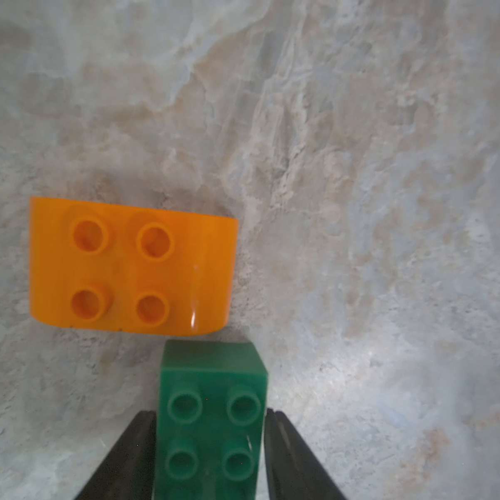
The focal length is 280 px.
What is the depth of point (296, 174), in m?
0.087
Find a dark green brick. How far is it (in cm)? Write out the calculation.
Position in the image: (212, 389)
Edge pixels: (156, 418), (263, 425)
Span in the image = sqrt((263 - 156)**2 + (425 - 418)**2) = 107 px
Real span ~ 3.0 cm
Distance = focal length * real span / span in the image = 280 * 3.0 / 107 = 7.9 cm
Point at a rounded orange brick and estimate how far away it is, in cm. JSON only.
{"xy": [129, 264], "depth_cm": 7.0}
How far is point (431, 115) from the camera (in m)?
0.087
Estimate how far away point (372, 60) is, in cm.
8.4
